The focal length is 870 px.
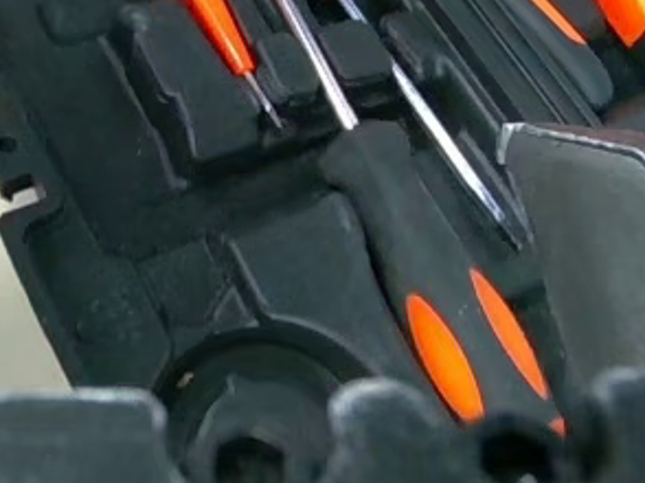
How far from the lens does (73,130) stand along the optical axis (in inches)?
8.70

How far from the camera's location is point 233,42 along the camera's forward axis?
231 millimetres

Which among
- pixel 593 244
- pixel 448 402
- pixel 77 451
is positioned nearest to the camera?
pixel 77 451

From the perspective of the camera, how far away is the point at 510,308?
0.22m

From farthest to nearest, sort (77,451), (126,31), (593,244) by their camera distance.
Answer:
(126,31) → (593,244) → (77,451)

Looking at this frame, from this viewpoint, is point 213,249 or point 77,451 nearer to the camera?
point 77,451

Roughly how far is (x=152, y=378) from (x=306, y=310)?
0.04m

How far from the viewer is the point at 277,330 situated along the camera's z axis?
0.20 metres

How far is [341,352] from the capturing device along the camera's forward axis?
0.21 meters

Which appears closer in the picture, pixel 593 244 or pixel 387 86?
pixel 593 244

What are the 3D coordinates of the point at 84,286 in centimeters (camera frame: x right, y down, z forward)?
(-5.3, 1.0, 19.2)

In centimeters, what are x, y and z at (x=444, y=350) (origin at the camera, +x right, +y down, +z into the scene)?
(2.7, 2.4, 21.1)

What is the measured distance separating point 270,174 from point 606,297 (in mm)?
147

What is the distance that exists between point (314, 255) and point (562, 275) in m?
0.12

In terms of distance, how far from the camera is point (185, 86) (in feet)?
0.73

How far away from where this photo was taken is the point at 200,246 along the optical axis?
0.21 m

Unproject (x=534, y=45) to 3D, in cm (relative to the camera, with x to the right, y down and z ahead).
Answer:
(5.8, -5.5, 25.1)

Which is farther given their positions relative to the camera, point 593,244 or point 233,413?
point 233,413

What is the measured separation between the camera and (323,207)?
216 millimetres

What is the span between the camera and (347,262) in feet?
0.70

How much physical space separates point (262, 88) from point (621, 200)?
0.16 m

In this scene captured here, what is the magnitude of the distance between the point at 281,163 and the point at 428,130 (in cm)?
4.2

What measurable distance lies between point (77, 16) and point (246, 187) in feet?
0.24
